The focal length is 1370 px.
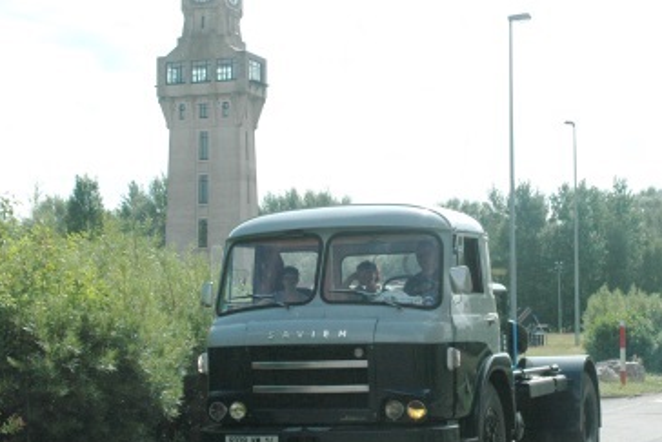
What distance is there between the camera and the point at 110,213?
656 inches

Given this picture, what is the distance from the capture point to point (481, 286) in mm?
13849

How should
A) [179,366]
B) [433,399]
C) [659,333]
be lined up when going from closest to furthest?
[433,399] < [179,366] < [659,333]

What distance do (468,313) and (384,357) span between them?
4.61ft

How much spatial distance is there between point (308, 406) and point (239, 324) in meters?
1.08

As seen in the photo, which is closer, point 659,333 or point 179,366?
point 179,366

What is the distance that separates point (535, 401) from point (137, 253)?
4.86 meters

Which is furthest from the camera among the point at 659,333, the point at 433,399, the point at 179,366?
the point at 659,333

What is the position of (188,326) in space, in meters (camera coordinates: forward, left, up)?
(15.44, 1.60, -1.18)

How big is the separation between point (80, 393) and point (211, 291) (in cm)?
161

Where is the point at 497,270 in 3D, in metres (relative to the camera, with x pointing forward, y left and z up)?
(15.77, -1.90, -0.56)

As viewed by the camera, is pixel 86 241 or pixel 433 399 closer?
pixel 433 399

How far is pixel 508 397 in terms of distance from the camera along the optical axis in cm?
1399

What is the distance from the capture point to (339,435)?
11.9 metres

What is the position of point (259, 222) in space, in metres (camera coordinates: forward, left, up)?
(13.48, 0.70, -0.02)

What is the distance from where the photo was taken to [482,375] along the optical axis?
1310cm

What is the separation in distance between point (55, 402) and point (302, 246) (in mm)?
2715

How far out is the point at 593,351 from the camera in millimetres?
42904

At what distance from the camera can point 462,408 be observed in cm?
1260

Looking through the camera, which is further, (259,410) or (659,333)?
(659,333)

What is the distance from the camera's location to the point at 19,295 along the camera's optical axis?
42.2 feet

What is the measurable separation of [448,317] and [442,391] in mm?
715

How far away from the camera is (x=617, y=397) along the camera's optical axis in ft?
107
